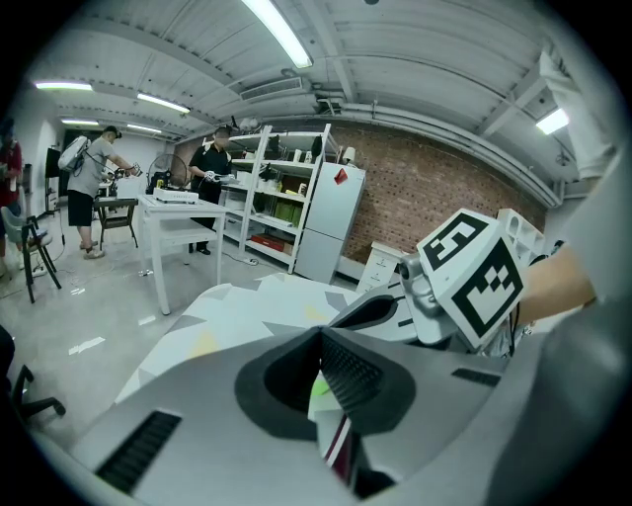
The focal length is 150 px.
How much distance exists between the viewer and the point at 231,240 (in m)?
2.591

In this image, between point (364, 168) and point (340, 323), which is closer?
point (340, 323)

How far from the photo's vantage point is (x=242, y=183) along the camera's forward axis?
6.943 feet

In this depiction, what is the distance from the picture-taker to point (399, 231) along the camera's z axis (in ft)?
6.624

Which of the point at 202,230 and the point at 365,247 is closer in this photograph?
the point at 202,230

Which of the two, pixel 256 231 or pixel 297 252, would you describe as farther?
pixel 256 231

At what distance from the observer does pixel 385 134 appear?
1.790m

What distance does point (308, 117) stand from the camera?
202.7 cm

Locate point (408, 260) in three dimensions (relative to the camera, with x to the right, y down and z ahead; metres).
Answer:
(0.086, 0.007, 0.127)

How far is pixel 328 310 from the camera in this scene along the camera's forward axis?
343 millimetres

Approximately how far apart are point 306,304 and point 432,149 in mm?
2688

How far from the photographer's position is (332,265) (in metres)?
1.843

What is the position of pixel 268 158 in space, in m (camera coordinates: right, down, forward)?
(-0.858, -1.681, 2.305)

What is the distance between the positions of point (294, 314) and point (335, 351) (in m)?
0.229

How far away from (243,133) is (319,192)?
202.4 cm

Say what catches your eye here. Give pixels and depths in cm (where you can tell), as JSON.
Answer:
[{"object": "booklet", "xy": [338, 448]}, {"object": "white fridge", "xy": [328, 222], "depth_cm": 175.5}]

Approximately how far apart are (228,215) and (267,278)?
2522 millimetres

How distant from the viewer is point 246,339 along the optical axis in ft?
0.684
